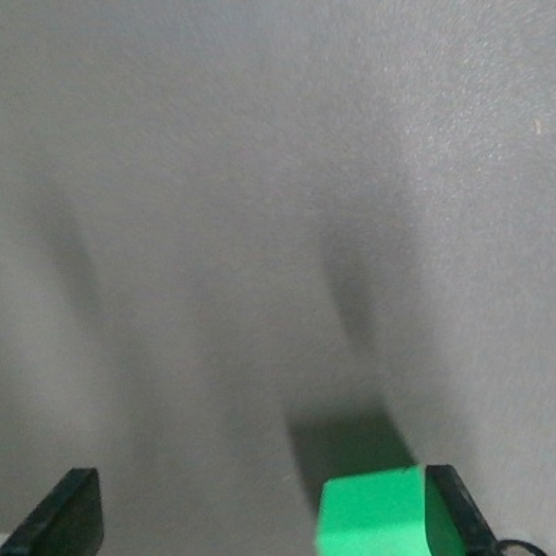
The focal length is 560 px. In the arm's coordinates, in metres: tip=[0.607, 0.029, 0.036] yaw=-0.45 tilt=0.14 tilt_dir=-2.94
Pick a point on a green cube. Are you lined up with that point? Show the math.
Green cube: at (382, 546)
Going straight down, the gripper lands at: (282, 449)
Offset right in the image ≈ 0.035 m
Offset up in the image ≈ -0.014 m
Image right, in the arm's axes = (cos(yaw), sin(yaw)) = (cos(-0.45), sin(-0.45)) = (0.900, -0.435)
Image up, in the arm's axes = (-sin(yaw), cos(yaw)) = (0.435, 0.900)
Move = offset right · image right + offset up · image up = 0.035 · (0.900, -0.435) + (-0.014) · (0.435, 0.900) = (0.025, -0.028) m
Target = tip + move = (0.607, 0.029) + (0.025, -0.028) = (0.632, 0.001) m
Length of the move = √(0.025² + (-0.028)²) = 0.038 m
Lined up (within 0.02 m)? 0.038 ≥ 0.02, so no
